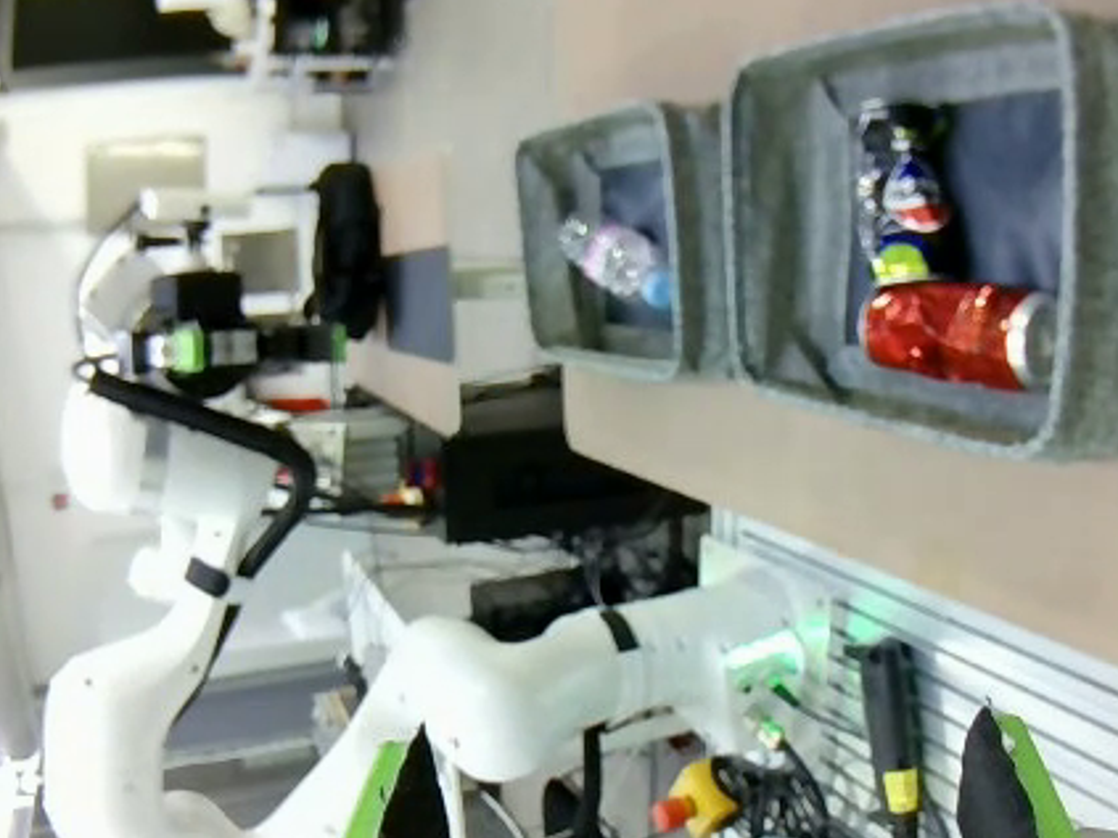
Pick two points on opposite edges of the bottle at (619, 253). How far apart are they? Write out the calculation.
Actual size ≈ 5.7 cm
Opposite edges: (608, 289), (628, 229)
Apparent size = √((628 − 608)² + (289 − 229)²) = 63 px
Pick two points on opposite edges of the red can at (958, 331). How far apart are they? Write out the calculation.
Actual size ≈ 5.3 cm
Opposite edges: (951, 379), (965, 284)
Apparent size = √((965 − 951)² + (379 − 284)²) = 96 px
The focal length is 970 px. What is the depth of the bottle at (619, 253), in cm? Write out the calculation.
Depth = focal length × actual size ÷ apparent size = 970 × 5.7 ÷ 63 = 87.8 cm
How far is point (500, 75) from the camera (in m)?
3.531
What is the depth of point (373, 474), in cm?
225.5
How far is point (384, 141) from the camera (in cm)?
522.3
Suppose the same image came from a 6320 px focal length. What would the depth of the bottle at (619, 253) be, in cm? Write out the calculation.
Depth = focal length × actual size ÷ apparent size = 6320 × 5.7 ÷ 63 = 571.8 cm
